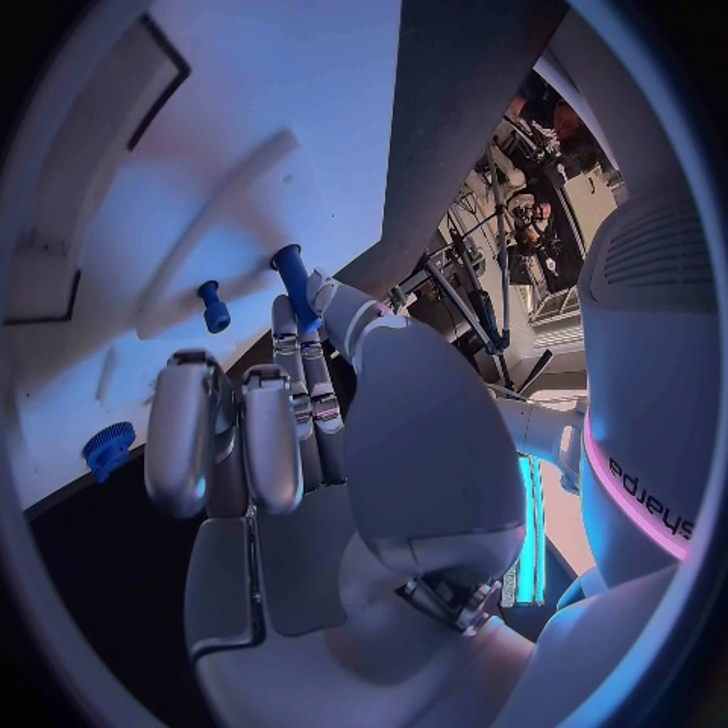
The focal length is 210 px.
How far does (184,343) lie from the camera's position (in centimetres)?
11.7

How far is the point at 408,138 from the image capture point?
0.330 feet

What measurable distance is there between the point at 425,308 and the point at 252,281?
56.20 inches

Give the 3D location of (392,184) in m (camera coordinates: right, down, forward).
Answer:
(0.027, -0.115, 0.139)

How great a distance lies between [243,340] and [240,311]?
69 mm

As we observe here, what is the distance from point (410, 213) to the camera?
0.209 meters

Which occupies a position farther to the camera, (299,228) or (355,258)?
(355,258)

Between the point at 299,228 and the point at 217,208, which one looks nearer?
the point at 217,208

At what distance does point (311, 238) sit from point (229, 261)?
0.199 ft

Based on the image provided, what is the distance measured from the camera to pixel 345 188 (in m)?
0.111

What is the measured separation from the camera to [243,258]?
9.8cm

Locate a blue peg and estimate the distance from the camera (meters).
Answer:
[291,284], 0.118 meters

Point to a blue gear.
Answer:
(108, 449)

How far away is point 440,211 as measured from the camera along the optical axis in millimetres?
254

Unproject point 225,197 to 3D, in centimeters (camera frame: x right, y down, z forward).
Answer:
(-5.4, -5.3, 6.2)

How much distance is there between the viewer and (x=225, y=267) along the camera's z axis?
92 millimetres

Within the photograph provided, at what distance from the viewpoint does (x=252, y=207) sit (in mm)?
75

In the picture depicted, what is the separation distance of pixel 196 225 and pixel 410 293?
1.430 m

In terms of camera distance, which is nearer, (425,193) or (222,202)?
(222,202)
